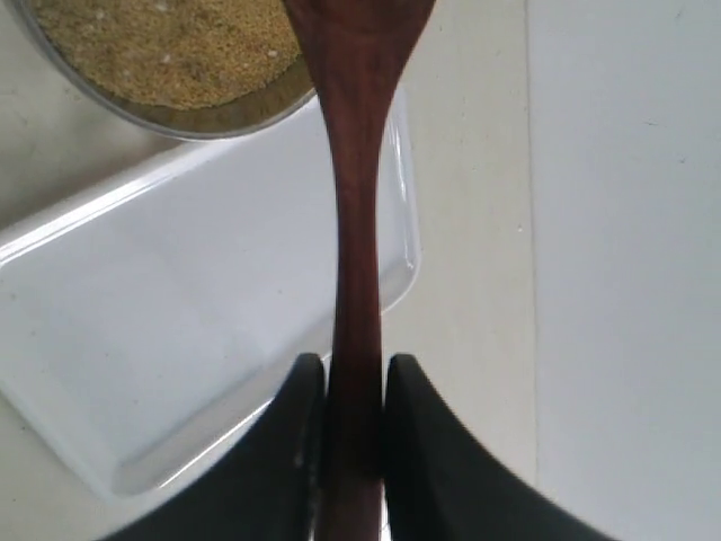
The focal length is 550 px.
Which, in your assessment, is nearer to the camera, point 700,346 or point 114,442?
point 114,442

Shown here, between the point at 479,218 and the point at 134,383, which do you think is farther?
the point at 479,218

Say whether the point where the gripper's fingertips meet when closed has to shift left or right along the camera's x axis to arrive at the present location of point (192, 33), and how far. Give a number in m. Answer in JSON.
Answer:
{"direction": "left", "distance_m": 0.064}

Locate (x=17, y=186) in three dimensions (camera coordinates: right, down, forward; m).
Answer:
(-0.141, -0.025, 0.232)

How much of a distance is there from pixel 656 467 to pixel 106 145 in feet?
2.132

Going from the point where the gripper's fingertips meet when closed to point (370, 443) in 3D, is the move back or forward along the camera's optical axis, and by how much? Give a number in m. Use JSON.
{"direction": "back", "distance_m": 0.019}

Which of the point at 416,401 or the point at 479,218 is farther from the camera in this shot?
the point at 479,218

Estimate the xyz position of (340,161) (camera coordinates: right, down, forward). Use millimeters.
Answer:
(-3, -16, 107)

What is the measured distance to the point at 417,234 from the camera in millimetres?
417

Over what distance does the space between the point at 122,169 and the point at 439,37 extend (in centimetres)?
21.5

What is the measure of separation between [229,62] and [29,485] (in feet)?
0.789

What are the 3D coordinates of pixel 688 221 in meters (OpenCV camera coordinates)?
(0.240, -0.018, 0.407)

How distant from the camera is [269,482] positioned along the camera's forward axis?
2.80 inches

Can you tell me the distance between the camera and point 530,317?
0.635m

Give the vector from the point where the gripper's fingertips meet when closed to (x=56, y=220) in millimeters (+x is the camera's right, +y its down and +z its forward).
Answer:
(-130, -43, 122)

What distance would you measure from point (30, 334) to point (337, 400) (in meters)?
0.217

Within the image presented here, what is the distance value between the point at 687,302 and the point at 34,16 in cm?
47.5

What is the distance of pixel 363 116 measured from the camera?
0.350 ft

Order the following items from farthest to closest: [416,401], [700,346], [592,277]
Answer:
[592,277] > [700,346] > [416,401]

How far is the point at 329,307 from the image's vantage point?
1.288 ft

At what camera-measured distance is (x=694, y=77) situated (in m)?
0.345

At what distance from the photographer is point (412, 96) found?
0.364 m

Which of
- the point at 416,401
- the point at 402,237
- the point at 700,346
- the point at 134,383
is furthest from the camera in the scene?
the point at 700,346

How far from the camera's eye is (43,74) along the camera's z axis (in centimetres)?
22.3

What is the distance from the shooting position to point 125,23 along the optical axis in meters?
0.196

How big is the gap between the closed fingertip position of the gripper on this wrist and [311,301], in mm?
259

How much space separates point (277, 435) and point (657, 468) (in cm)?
67.7
